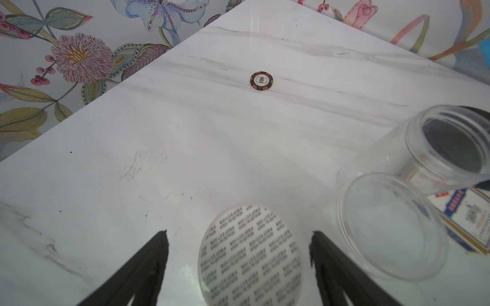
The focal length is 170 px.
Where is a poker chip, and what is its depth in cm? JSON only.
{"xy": [261, 79], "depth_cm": 30.2}
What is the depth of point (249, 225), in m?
0.091
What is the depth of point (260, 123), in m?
0.264
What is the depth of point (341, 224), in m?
0.117
